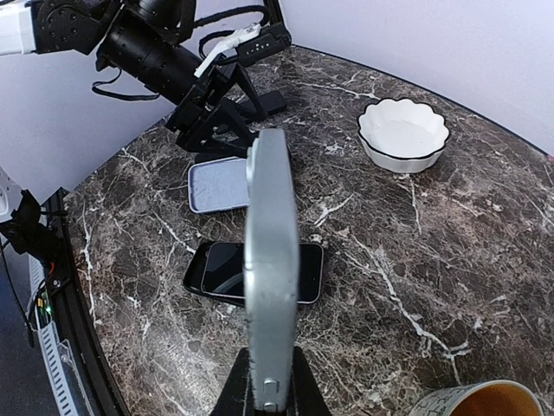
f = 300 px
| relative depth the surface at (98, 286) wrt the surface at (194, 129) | 13 centimetres. |
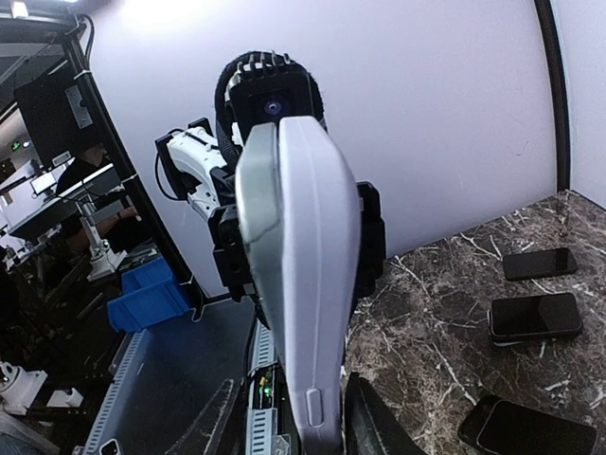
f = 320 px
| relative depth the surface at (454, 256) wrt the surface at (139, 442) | 16 centimetres. |
